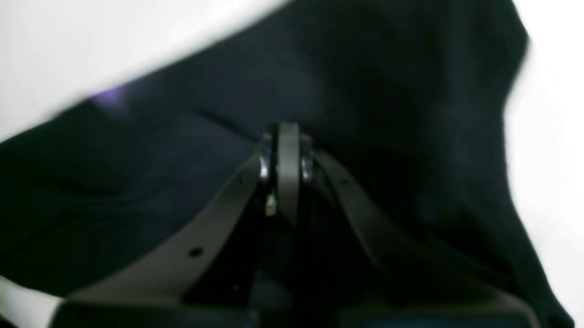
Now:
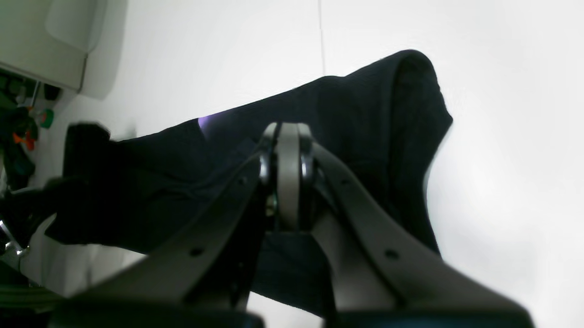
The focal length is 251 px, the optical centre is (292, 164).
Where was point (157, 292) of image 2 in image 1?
on the gripper
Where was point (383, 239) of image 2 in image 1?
on the gripper
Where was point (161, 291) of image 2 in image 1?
on the gripper
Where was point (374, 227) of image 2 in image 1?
on the gripper
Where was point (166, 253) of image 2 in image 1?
on the gripper
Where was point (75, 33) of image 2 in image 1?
out of view
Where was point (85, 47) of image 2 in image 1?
out of view
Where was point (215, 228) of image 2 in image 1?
on the gripper
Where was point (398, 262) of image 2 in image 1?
on the gripper
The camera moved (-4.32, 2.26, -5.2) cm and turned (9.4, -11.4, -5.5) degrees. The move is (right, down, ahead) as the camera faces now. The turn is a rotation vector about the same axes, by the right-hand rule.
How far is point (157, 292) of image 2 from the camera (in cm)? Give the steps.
In image 1: it moves with the camera, so can't triangulate
Depth ≈ 4.8 cm
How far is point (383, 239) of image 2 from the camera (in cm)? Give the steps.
In image 1: it moves with the camera, so can't triangulate
Depth ≈ 6.1 cm
